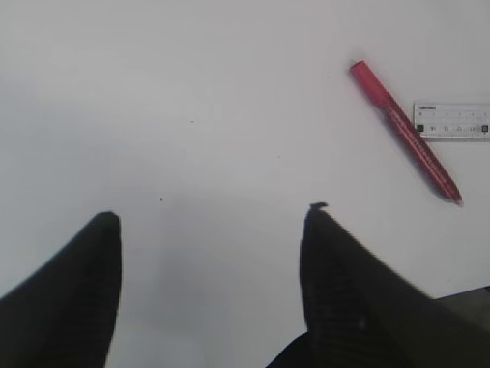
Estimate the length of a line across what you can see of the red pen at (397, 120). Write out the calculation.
Actual size ~ 13.2 cm
Endpoints: (356, 64), (459, 205)
Apparent size = sqrt((459 - 356)**2 + (205 - 64)**2) = 175 px
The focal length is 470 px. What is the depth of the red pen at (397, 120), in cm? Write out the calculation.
Depth = focal length * actual size / apparent size = 470 * 13.2 / 175 = 35.5 cm
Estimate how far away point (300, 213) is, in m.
0.335
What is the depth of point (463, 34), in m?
0.358
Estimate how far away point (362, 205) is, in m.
0.344
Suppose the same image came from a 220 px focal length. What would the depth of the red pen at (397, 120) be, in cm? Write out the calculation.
Depth = focal length * actual size / apparent size = 220 * 13.2 / 175 = 16.6 cm
